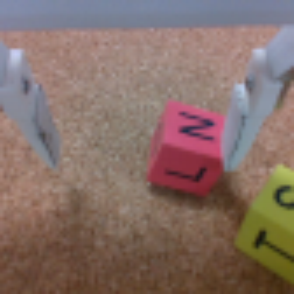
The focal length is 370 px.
### Can you measure the yellow block seen at column 264, row 232 to the pink block seen at column 187, row 152?
Options: 5.1 cm | 7.2 cm
5.1 cm

### Would the pink block seen at column 187, row 152 make it through a 5 cm-wide passage?
Options: No | Yes
Yes

### How far back from the lens is the yellow block seen at column 264, row 232?
Options: 8.6 cm | 33.6 cm | 17.0 cm
17.0 cm

